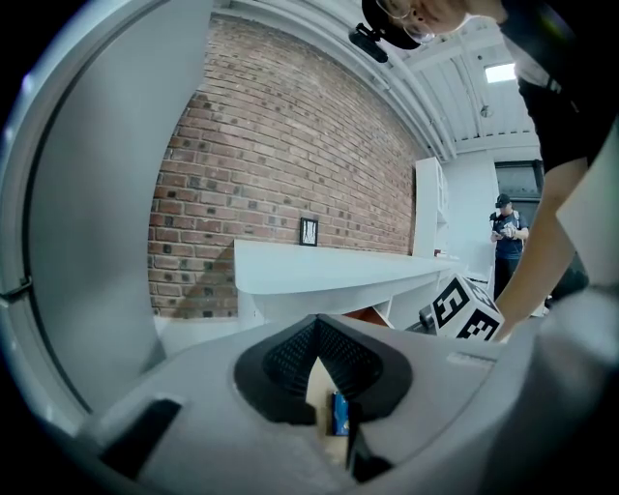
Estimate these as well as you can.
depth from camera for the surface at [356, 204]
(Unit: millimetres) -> That's 1024 mm.
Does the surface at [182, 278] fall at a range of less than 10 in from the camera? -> No
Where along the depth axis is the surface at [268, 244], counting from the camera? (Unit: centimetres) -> It's roughly 65.5 cm from the lens.
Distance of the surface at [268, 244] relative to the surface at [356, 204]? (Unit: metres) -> Roughly 0.703 m.
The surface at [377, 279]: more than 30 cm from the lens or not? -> No
